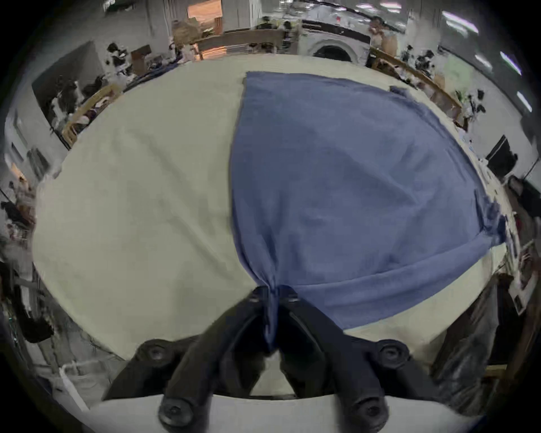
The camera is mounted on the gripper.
Relative to the camera, the spot at (377,95) sits at a depth of 252 mm.
Of the spot at (366,142) and the spot at (308,307), the one with the larger depth is the spot at (366,142).
The spot at (218,116) and the spot at (308,307) sit about 247 mm from each other.
The distance of the spot at (361,229) from the spot at (366,142) is about 135 mm.
Between the spot at (218,116) and the spot at (361,229), the more distant from the lens is the spot at (218,116).
From where the picture was taken, the spot at (271,123) is about 191 mm away.
The camera sees the spot at (345,127) at a depth of 196 mm.
